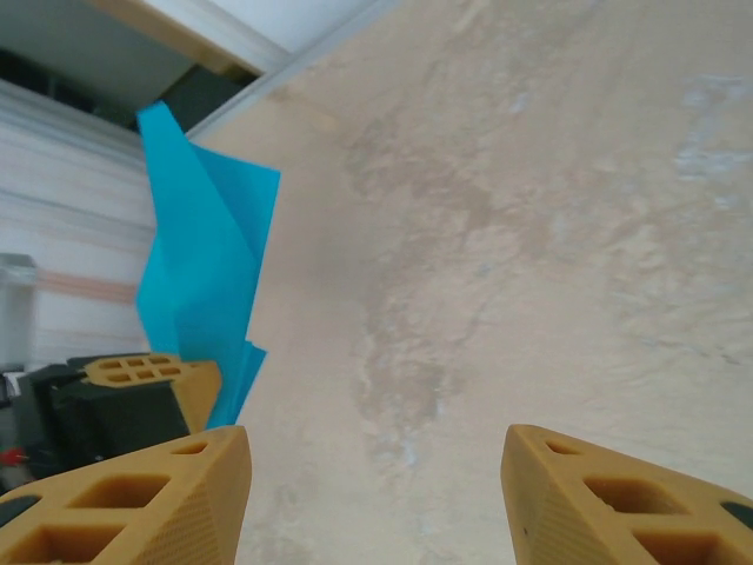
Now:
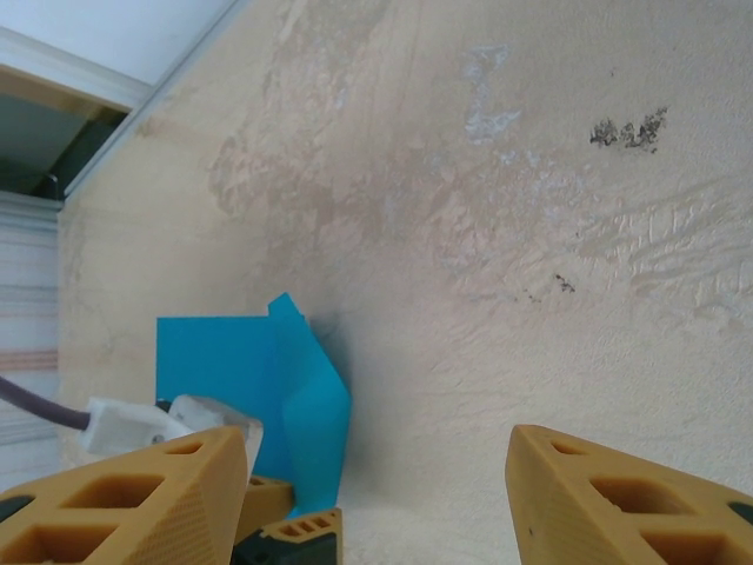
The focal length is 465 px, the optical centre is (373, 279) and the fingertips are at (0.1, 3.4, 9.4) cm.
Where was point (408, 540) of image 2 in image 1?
out of view
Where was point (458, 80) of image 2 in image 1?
[674, 107]
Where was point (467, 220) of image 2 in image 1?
[657, 259]
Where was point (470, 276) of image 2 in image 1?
[649, 317]
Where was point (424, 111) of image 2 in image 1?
[622, 133]
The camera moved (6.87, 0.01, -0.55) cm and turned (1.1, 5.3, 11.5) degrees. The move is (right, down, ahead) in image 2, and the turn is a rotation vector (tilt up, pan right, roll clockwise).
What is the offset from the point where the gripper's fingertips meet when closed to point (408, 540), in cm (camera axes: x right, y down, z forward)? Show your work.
In image 1: out of view, so can't triangulate
Estimated depth ≈ 26.9 cm
Right of the camera = (x - centre x) × depth / focal length = (408 - 373) × 26.9 / 465 = 2.0 cm
Down from the camera = (y - centre y) × depth / focal length = (540 - 279) × 26.9 / 465 = 15.1 cm
Offset = (right, down, depth) - fingertips = (2.0, 15.1, 26.9) - (0.1, 3.4, 9.4) = (1.9, 11.7, 17.5) cm
Would the fingertips close on that exact spot? no
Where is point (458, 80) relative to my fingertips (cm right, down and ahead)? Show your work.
In image 1: (674, 107)
Lens distortion: small
Corrected for the turn = (674, 107) rotated by (-1.1, -5.3, -11.5) degrees = (578, 76)
Shift in x = 578 - 458 = 120 px
Pixels from centre = 578 - 373 = 205 px
Depth = (focal length × move right - pixels from centre × move ahead) / shift = (465 × 6.87 - 205 × (-0.55)) / 120 = (3194.55 - (-112.75)) / 120 = 3307.3 / 120 = 27.6 cm
Right of the camera = (x - centre x) × depth / focal length = (458 - 373) × 27.6 / 465 = 5.0 cm
Down from the camera = (y - centre y) × depth / focal length = (80 - 279) × 27.6 / 465 = -11.8 cm
Offset = (right, down, depth) - fingertips = (5.0, -11.8, 27.6) - (0.1, 3.4, 9.4) = (4.9, -15.2, 18.2) cm
Would the fingertips close on that exact spot? no
